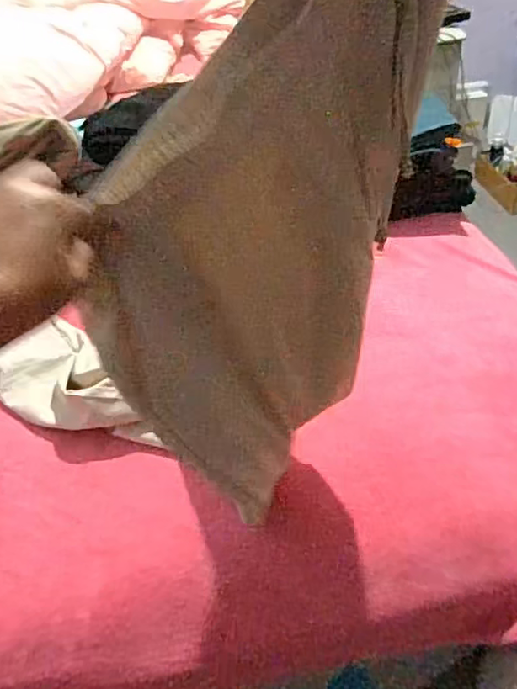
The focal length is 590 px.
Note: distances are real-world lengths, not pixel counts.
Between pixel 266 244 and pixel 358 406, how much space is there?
28.8cm

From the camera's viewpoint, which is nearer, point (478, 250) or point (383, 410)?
point (383, 410)

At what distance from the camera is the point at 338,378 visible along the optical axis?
526 mm

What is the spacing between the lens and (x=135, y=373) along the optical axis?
1.459ft

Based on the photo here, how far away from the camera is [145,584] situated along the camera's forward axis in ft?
1.870

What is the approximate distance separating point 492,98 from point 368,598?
2.099 meters

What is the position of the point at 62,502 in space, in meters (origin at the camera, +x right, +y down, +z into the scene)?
(-0.206, 0.162, 0.643)

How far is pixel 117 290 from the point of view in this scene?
1.339ft

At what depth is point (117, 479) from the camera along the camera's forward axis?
2.158 ft

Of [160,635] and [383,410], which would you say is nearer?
[160,635]

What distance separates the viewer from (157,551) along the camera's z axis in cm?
58.8

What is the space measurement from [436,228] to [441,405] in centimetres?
44.9

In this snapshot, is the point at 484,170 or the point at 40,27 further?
the point at 484,170

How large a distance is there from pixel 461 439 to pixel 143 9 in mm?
1561

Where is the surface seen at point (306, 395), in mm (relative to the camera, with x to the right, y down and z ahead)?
(42, 41, 520)

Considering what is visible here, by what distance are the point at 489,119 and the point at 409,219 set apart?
1.442 metres

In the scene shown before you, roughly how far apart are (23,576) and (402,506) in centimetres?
36.5

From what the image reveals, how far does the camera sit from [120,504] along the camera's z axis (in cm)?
63.2

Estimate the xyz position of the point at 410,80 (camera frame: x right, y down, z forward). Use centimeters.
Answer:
(10.1, -17.6, 36.9)

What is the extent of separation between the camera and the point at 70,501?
0.644 meters

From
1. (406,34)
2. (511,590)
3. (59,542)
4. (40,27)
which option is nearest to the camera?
(406,34)

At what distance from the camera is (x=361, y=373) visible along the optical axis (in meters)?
0.678

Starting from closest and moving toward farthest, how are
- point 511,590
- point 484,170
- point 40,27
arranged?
point 511,590 → point 40,27 → point 484,170
